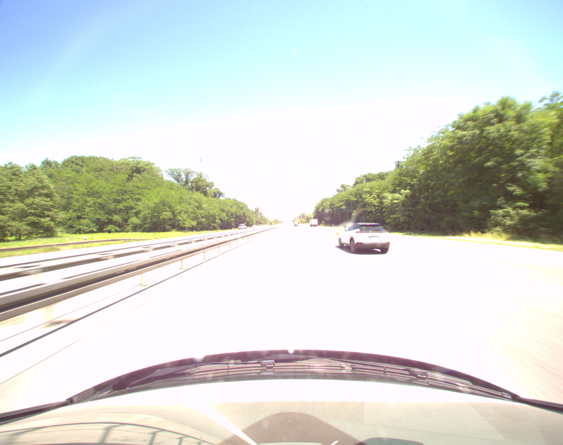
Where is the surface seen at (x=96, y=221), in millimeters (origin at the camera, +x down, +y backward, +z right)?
(26, -64501, -57949)

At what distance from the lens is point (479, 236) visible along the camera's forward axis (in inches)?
738

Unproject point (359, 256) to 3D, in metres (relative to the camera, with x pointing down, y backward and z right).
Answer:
(1.58, -9.54, 3.36)

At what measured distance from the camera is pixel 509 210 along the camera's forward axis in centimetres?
1849

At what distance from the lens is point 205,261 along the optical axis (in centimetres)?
887

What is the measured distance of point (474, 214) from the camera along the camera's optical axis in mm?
20185

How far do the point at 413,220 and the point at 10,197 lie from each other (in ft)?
214

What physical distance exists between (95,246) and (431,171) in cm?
4388

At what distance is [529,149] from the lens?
17.4 meters

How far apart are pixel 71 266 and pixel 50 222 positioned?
168 ft

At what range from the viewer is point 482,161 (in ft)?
62.2

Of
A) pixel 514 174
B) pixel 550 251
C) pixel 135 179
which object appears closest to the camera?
pixel 550 251

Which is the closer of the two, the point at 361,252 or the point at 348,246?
the point at 361,252

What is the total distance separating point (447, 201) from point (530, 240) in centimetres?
1123

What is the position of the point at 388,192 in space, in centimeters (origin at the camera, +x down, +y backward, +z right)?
(-597, -4384, 2142)

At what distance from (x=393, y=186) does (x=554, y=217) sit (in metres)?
24.9

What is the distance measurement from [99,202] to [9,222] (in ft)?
77.9

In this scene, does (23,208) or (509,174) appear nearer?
(509,174)

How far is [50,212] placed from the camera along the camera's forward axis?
40178 millimetres

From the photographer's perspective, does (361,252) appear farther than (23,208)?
No

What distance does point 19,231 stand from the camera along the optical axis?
117ft

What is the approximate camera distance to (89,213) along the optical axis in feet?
186

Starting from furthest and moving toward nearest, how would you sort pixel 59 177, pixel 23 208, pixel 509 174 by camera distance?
pixel 59 177, pixel 23 208, pixel 509 174
